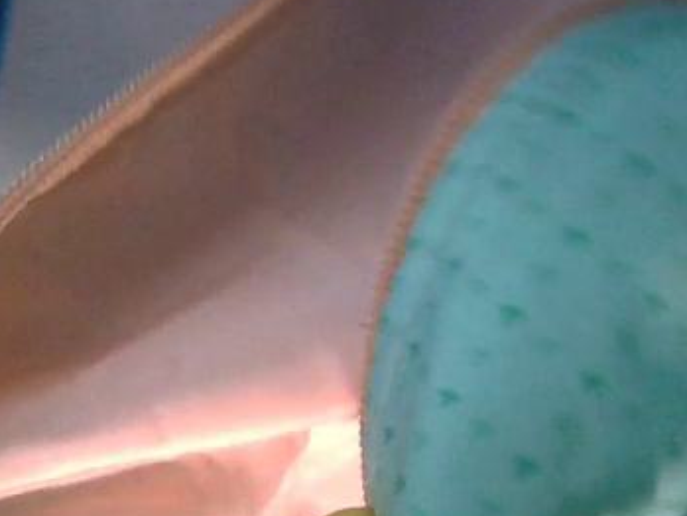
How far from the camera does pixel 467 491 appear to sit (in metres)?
0.077

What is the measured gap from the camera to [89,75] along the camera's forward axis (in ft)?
1.510

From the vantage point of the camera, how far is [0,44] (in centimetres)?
61.1

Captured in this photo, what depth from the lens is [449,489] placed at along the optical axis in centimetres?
7.8

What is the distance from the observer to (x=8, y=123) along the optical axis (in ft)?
1.881

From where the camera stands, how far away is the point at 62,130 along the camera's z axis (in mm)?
485

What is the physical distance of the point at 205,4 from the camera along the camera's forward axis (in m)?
0.360
